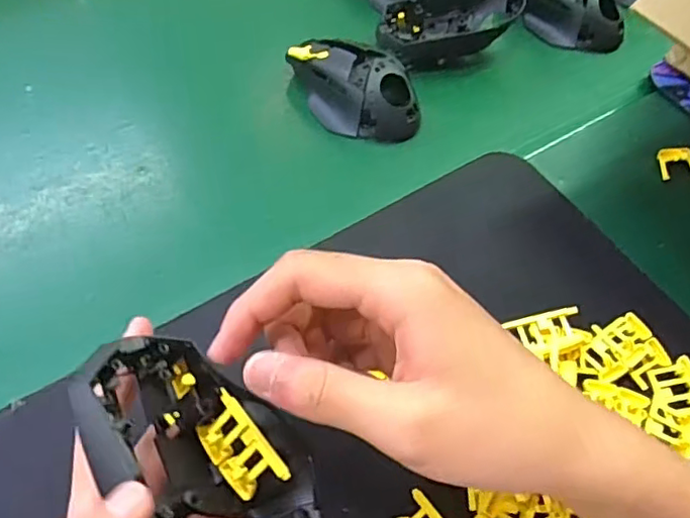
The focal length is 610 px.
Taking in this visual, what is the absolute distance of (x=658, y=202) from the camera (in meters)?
0.426

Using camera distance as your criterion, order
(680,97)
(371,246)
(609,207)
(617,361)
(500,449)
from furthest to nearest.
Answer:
(680,97) > (609,207) > (371,246) > (617,361) > (500,449)

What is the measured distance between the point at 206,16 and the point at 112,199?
0.813 feet

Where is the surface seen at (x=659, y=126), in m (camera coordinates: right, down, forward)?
(0.238, -0.100, 0.460)

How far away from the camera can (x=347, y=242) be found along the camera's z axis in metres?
0.384

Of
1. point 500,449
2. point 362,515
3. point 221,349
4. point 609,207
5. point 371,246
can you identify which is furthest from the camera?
point 609,207

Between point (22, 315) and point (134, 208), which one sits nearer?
point (22, 315)

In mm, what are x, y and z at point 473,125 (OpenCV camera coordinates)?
(101, -105, 482)

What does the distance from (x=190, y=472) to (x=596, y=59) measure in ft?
1.522

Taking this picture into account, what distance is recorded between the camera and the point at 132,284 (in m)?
0.364

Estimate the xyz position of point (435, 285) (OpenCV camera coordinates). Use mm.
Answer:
(33, 10, 220)

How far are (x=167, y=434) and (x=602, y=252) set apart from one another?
0.294 meters

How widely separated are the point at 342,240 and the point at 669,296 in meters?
0.210

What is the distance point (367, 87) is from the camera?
433 mm

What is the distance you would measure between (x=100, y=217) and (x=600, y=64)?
414 mm

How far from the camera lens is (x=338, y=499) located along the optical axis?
29.4 cm

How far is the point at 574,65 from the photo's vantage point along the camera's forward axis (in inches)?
20.18

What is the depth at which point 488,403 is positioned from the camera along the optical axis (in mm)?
205

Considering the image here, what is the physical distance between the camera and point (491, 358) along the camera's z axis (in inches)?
8.37

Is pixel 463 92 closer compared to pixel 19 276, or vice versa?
pixel 19 276

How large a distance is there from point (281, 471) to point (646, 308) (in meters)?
0.259

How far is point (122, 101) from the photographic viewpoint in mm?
562
